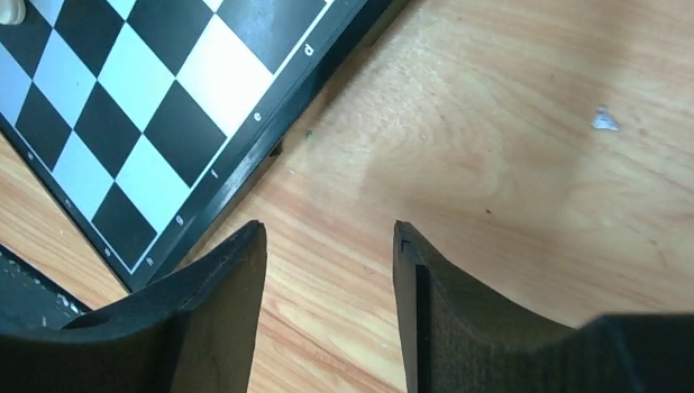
Depth reading at pixel <400, 16>?
Options: 71 millimeters | 155 millimeters
155 millimeters
Pixel <88, 308> is how far from the camera?
Options: 652 millimeters | 430 millimeters | 283 millimeters
283 millimeters
Camera-to-pixel <462, 229> range?
Options: 288 millimeters | 169 millimeters
169 millimeters
need distance pixel <301, 343> to pixel <88, 308>
Options: 146 millimeters | 231 millimeters
146 millimeters
